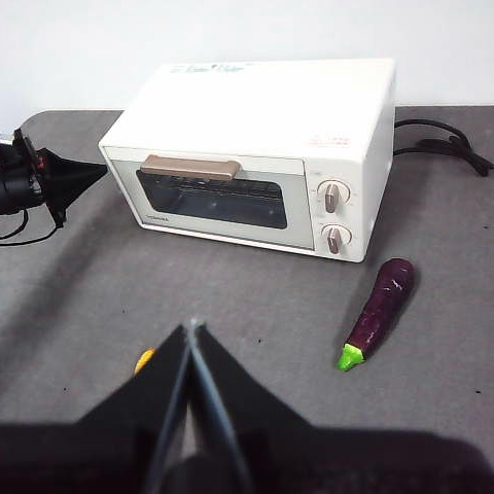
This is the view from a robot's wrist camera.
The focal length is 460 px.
The depth at the eggplant is fifty-seven centimetres.
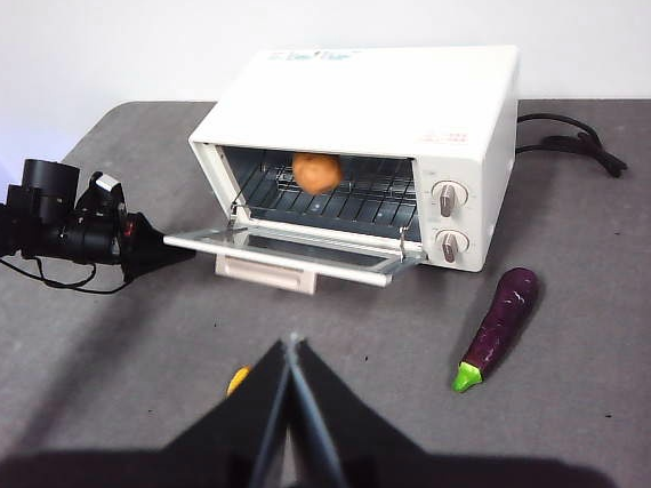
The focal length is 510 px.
The depth at the eggplant is fifty-eight centimetres.
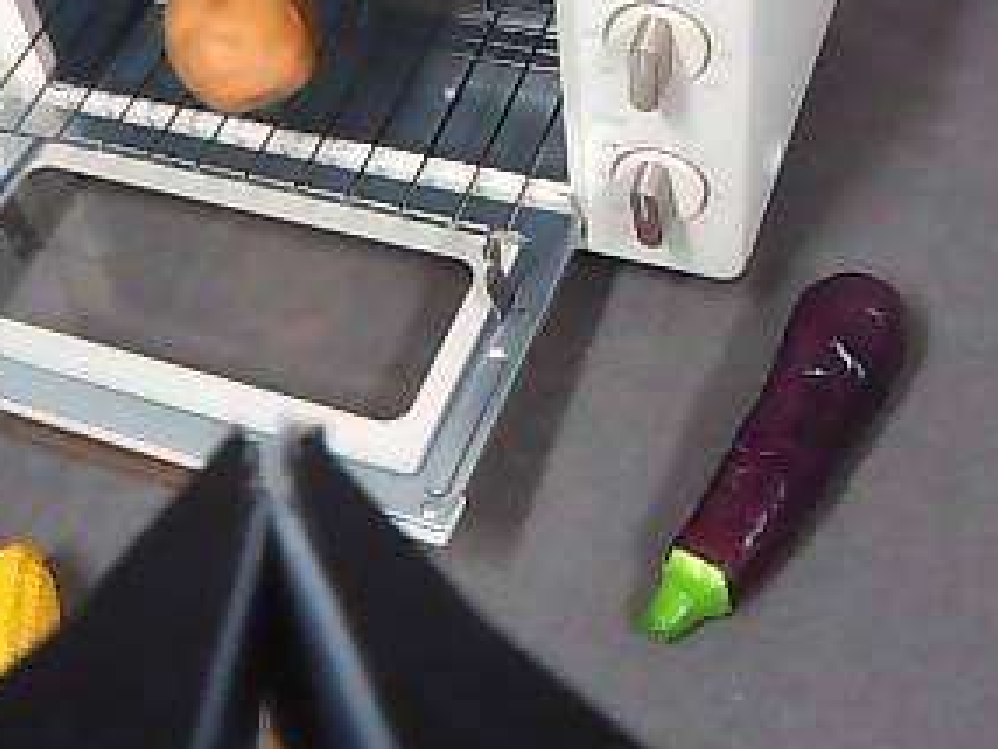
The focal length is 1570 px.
The depth at the eggplant is fifty-nine centimetres.
